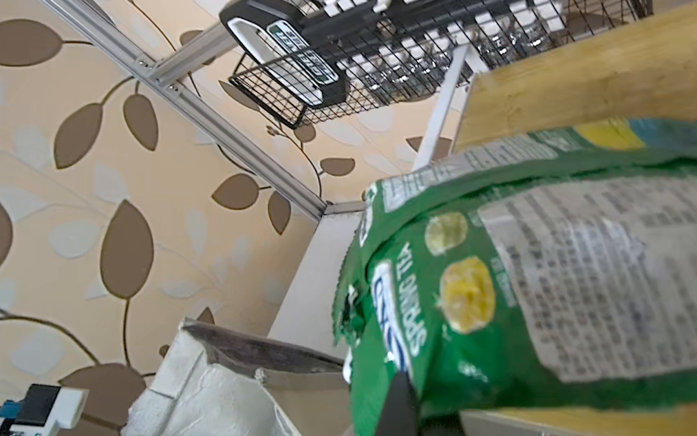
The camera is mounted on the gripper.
> Tell me how far into the scene the point at (38, 213) sits, measured from the camera. (in inches) Round it.
32
> Tell me how far into the scene the point at (73, 296) sits, measured from the camera. (in inches) Round it.
33
> Tell me how far into the scene the point at (100, 85) sits, measured from the camera. (in inches) Round it.
34
> Tell me how far into the scene the point at (124, 276) sits, measured from the camera. (in inches) Round it.
35
> Tell me how far into the scene the point at (249, 58) sits, measured from the camera. (in inches) Round it.
18
